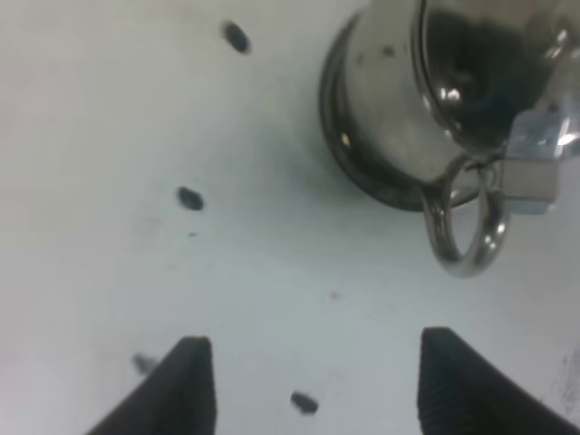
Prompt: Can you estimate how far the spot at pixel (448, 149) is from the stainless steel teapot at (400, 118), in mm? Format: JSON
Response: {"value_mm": 20}

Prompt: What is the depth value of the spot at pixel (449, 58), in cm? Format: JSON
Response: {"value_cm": 16}

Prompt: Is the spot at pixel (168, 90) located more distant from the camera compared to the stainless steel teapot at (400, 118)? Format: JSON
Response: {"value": true}

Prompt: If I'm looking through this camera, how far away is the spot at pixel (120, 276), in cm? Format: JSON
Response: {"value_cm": 23}

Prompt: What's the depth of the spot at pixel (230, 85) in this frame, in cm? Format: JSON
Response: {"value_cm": 23}

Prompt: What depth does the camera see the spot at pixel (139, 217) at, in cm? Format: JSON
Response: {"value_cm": 23}

